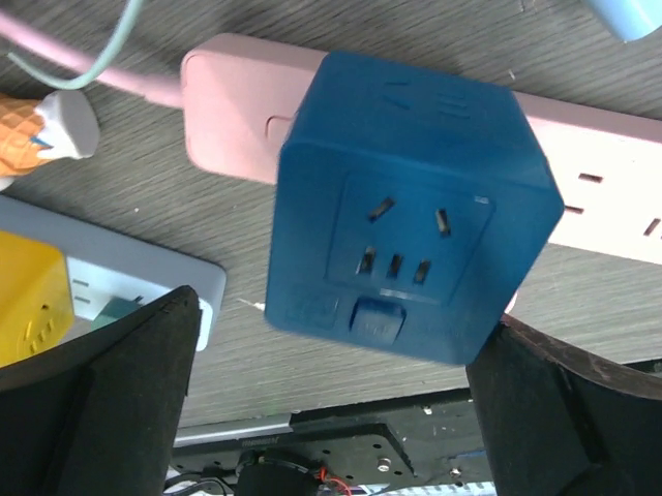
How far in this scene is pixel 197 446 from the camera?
14.46 inches

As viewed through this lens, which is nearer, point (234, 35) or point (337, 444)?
point (234, 35)

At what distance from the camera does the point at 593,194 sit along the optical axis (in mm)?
147

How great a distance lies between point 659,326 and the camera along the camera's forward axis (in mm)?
216

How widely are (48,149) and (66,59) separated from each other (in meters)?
0.04

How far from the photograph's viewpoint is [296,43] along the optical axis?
158 millimetres

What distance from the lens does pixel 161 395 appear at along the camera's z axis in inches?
4.56

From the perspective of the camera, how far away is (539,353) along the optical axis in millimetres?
91

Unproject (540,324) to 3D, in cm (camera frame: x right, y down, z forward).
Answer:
(10.8, 4.0, 22.7)

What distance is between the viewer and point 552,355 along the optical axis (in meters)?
0.09

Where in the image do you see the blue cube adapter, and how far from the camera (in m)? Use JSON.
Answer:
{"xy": [413, 207], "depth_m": 0.092}

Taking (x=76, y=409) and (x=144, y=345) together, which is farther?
(x=144, y=345)

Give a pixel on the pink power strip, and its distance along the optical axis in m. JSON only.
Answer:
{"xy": [645, 202], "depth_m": 0.146}

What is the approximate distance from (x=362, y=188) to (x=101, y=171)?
162 millimetres

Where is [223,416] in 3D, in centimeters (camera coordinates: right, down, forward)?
(-8.0, 12.6, 33.4)

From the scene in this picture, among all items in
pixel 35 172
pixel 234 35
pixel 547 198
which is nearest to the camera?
pixel 547 198

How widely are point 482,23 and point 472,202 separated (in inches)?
3.45

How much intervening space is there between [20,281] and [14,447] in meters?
0.15

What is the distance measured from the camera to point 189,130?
155 millimetres
